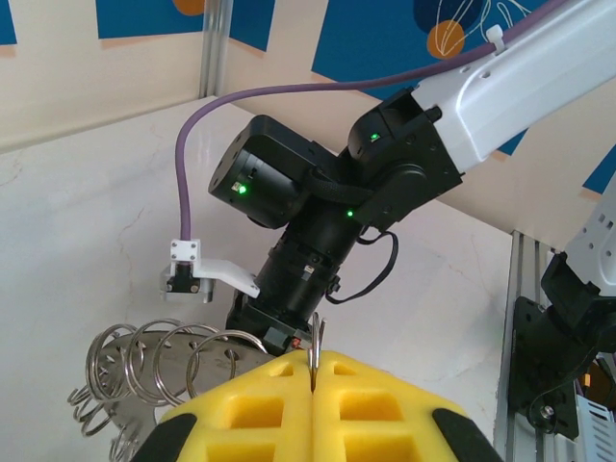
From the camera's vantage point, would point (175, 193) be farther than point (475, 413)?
Yes

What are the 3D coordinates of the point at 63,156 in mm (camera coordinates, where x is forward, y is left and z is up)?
(554, 363, 110)

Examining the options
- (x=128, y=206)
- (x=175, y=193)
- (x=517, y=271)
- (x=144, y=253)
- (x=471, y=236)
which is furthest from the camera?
(x=471, y=236)

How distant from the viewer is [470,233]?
2.208ft

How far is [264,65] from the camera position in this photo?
82.0 centimetres

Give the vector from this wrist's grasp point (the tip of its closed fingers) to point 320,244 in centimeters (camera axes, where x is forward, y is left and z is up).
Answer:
(19.3, -0.7, 2.4)

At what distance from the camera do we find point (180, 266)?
283mm

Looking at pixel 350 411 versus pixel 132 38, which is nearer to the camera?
pixel 350 411

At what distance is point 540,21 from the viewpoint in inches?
9.03

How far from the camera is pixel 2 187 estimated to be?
1.551 feet

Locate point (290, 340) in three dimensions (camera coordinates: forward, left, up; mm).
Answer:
(279, 14, -81)

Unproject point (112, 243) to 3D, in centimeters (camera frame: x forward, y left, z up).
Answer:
(44.5, 23.2, -1.6)

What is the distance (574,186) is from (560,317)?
33.9cm

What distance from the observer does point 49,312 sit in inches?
14.09

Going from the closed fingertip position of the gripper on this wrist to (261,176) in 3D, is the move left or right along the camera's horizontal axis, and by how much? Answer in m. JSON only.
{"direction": "left", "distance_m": 0.034}

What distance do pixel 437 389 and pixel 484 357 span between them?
0.300ft

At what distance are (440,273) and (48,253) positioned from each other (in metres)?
0.503

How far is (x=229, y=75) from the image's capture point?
87.1cm

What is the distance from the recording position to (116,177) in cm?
54.6

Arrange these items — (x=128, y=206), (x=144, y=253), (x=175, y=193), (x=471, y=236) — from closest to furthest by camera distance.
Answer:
(x=144, y=253), (x=128, y=206), (x=175, y=193), (x=471, y=236)

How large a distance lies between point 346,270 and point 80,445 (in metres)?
0.339

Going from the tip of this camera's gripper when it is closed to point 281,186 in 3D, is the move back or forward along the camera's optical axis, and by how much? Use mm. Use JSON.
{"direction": "forward", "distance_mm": 173}

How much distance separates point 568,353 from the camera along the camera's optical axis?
0.414 meters

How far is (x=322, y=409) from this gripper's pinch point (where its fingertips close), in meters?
0.029

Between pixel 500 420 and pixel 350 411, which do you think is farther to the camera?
pixel 500 420

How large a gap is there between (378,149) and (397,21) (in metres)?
0.530

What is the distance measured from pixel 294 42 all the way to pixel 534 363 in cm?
69.5
